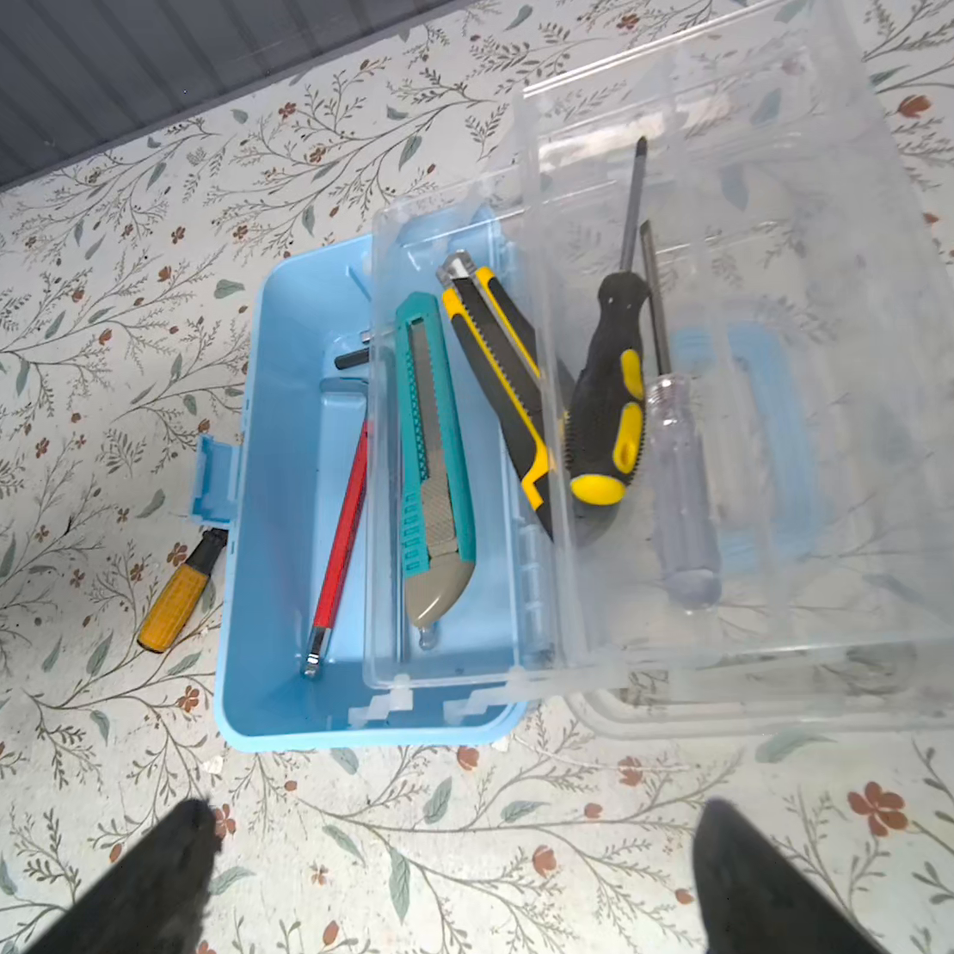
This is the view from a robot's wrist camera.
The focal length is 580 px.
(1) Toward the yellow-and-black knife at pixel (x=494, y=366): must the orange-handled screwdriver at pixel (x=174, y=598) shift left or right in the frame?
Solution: right
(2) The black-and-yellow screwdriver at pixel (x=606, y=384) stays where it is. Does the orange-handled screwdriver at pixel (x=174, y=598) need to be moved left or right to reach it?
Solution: right
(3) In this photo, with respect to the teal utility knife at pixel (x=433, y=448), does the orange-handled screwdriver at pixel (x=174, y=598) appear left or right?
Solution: left
